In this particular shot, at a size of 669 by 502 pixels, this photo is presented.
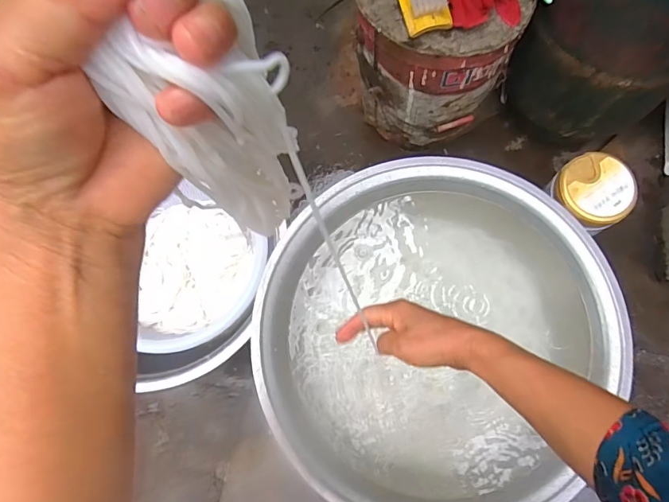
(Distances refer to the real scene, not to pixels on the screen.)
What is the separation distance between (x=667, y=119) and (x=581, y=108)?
270 millimetres

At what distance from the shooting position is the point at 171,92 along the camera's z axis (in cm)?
14.7

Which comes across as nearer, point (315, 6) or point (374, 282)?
point (374, 282)

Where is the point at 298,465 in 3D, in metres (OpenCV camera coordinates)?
(-0.048, 0.297, 0.632)

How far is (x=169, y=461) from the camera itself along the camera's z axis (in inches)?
42.67

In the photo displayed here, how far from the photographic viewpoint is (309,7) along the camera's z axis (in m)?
0.956

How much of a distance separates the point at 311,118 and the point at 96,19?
81.2 centimetres

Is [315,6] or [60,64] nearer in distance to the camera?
[60,64]

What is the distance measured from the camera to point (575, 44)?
62.2 cm

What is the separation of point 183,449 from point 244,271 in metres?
0.540

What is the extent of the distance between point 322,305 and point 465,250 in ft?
0.892

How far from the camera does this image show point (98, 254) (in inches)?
7.09

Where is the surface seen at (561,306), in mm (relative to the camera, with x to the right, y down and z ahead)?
(379, 93, 731)

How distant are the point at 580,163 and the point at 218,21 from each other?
71.7cm

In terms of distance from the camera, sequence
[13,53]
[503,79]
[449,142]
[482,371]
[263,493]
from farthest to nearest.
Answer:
[263,493], [449,142], [503,79], [482,371], [13,53]

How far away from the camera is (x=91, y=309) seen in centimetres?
18.2

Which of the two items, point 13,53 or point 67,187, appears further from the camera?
point 67,187

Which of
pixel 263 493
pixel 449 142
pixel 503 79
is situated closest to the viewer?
pixel 503 79

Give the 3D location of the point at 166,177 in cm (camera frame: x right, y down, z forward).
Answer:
(-6.6, -3.0, 18.5)

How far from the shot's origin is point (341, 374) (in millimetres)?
717

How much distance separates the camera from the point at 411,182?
75.9 cm

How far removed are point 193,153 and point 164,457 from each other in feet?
3.588

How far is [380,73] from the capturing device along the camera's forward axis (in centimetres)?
71.6
